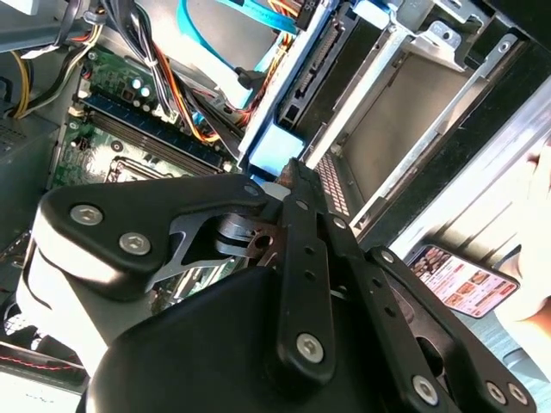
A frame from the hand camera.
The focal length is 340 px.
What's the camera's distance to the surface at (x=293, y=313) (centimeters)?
7.0 centimeters
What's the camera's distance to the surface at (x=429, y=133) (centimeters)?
17.3 centimeters
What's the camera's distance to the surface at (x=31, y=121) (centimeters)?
32.1 centimeters
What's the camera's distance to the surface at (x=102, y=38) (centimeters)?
29.6 centimeters
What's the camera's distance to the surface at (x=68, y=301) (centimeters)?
6.9 centimeters
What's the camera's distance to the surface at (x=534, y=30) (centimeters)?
14.2 centimeters
